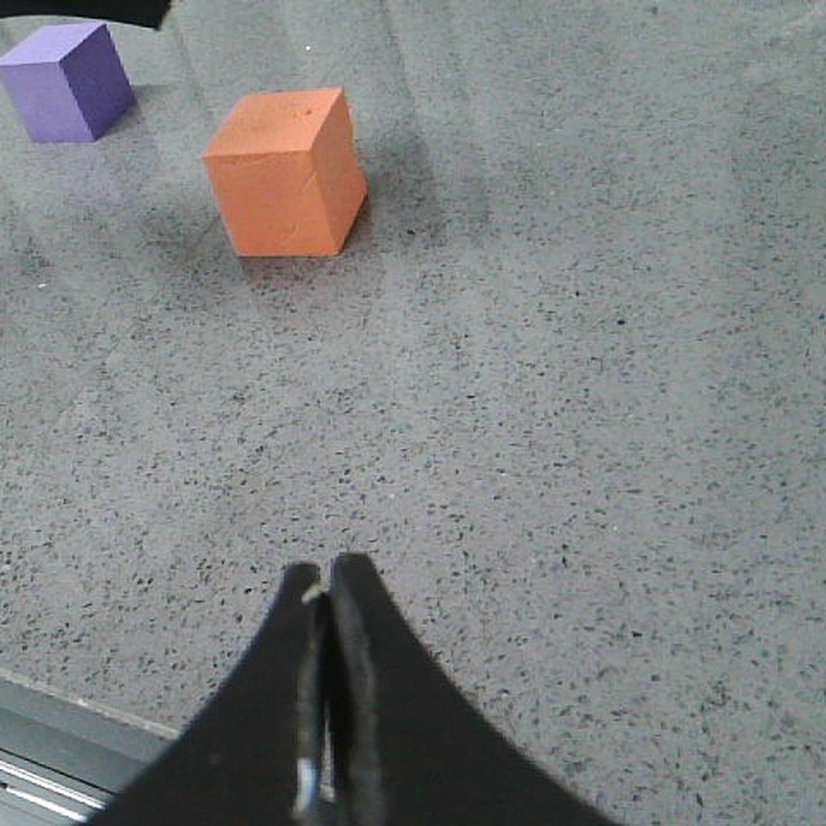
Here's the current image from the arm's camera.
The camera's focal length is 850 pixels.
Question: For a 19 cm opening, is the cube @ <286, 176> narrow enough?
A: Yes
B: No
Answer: A

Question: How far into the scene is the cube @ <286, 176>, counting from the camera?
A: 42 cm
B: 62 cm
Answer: A

